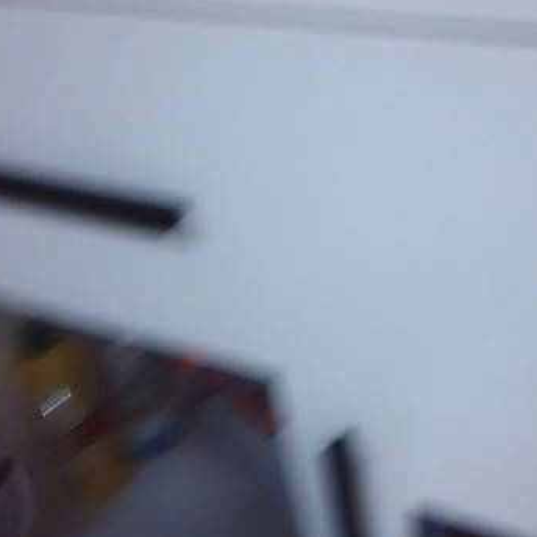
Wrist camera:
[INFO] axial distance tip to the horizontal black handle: 8.4 in.
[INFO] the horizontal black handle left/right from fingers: Left: 5.4 in.
